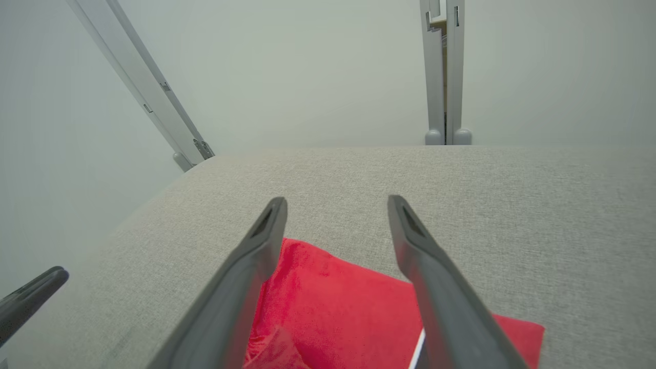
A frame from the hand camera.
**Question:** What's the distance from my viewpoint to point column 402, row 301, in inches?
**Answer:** That's 6.9 in.

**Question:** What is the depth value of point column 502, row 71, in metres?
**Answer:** I'd say 0.503 m.

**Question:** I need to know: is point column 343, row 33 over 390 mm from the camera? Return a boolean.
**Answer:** true

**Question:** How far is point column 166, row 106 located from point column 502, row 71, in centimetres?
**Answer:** About 119.0 cm, straight-line.

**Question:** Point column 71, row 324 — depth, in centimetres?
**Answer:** Somewhere near 30.2 cm.

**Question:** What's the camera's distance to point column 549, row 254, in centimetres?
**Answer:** Point column 549, row 254 sits about 19.4 cm away.

